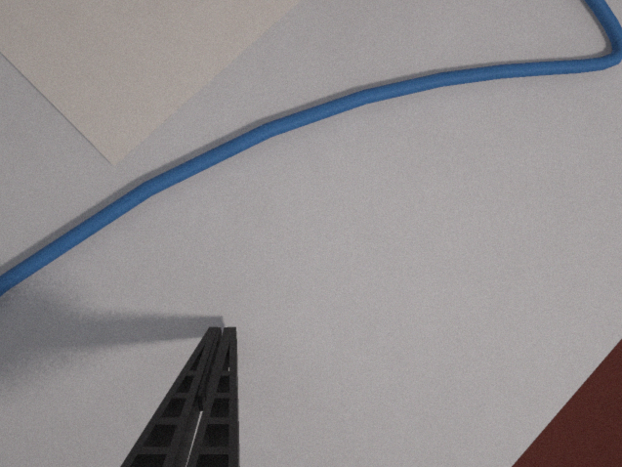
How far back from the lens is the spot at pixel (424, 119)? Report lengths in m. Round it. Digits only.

0.18

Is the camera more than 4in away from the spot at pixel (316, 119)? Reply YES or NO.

YES

